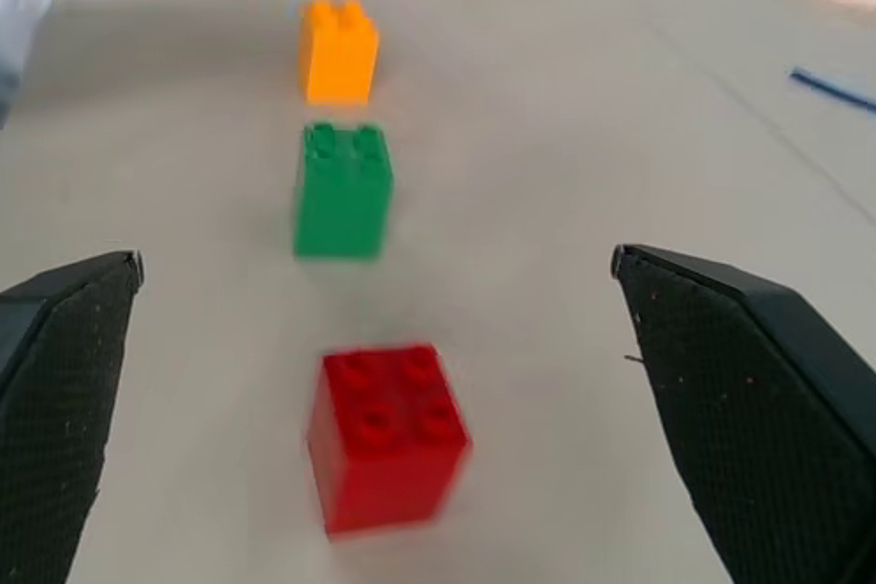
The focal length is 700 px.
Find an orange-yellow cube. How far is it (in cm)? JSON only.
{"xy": [338, 50], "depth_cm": 31.8}
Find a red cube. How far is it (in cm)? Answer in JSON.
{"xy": [387, 438], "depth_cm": 15.7}
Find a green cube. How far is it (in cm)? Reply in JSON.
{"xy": [342, 190], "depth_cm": 23.4}
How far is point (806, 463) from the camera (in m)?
0.064
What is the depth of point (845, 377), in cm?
6.5
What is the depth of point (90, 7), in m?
0.379
